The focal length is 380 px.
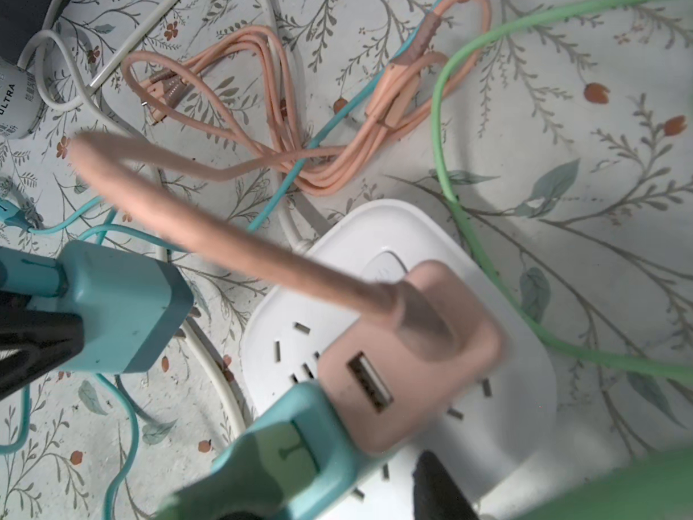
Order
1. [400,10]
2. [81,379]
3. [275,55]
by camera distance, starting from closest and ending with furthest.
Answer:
[400,10], [275,55], [81,379]

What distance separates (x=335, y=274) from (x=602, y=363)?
12.5 cm

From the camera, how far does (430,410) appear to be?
81 millimetres

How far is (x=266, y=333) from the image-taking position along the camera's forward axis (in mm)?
156

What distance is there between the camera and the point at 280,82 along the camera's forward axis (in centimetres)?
21.7

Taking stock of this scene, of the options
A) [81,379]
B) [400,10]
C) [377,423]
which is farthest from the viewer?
[81,379]

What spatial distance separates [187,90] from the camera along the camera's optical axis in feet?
0.82

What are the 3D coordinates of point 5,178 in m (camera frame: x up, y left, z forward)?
(0.067, 0.300, 0.328)

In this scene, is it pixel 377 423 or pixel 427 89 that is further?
pixel 427 89

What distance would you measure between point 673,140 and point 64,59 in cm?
38.8

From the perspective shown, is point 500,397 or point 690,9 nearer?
point 500,397

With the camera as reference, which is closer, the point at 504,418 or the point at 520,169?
the point at 504,418

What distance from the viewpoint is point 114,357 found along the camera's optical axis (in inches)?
5.60

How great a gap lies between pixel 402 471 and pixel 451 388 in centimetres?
5.8

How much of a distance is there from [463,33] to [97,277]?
180mm

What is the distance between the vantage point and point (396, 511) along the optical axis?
12.3 cm

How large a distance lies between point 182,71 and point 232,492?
21.9 centimetres

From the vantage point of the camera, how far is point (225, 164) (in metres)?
0.22

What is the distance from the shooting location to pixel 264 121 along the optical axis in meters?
0.22

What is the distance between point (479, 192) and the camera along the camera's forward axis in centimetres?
16.1

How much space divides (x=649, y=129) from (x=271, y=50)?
7.27 inches

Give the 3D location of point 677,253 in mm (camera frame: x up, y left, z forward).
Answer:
(2, -111, 131)

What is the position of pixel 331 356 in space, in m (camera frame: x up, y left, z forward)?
(-0.021, 0.004, 0.091)
